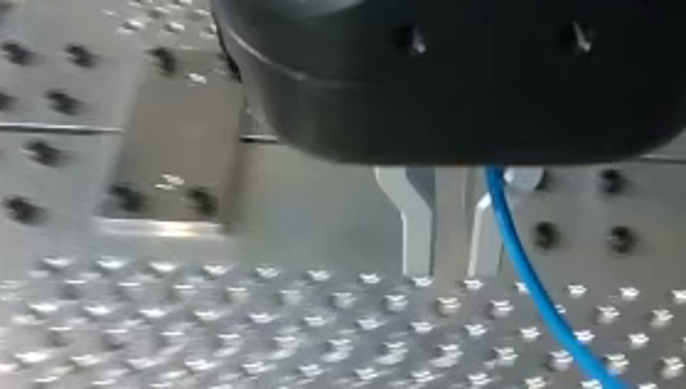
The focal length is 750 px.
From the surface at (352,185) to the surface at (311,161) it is 0.9 inches.
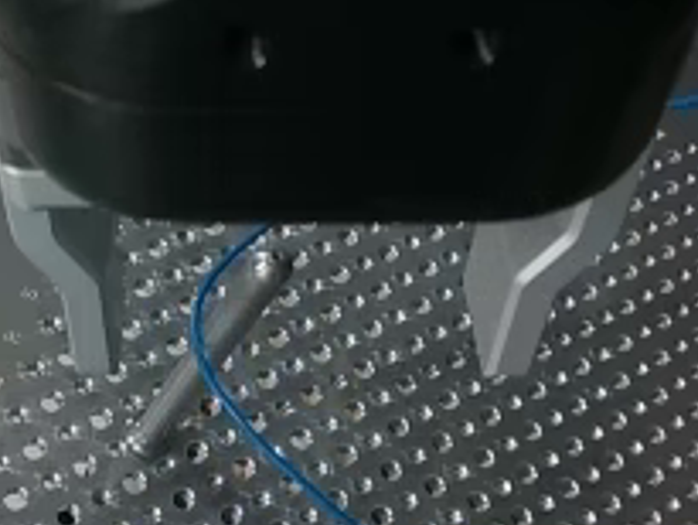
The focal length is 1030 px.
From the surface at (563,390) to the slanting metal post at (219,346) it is 8.8 inches.
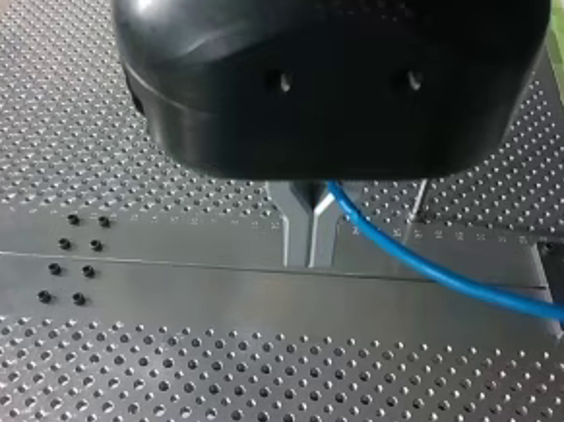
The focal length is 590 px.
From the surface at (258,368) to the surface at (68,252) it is 8.4 inches.
